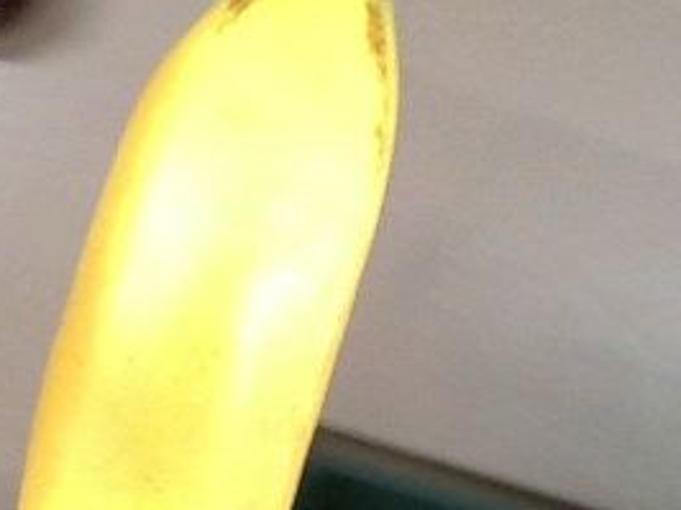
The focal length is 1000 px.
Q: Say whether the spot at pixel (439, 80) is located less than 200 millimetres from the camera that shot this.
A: no
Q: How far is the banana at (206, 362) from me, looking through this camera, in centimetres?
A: approximately 12.0 centimetres
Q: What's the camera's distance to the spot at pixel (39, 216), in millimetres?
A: approximately 416 millimetres
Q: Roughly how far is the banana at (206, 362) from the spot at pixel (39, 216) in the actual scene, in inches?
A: approximately 12.5 inches
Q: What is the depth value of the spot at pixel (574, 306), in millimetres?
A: approximately 448 millimetres
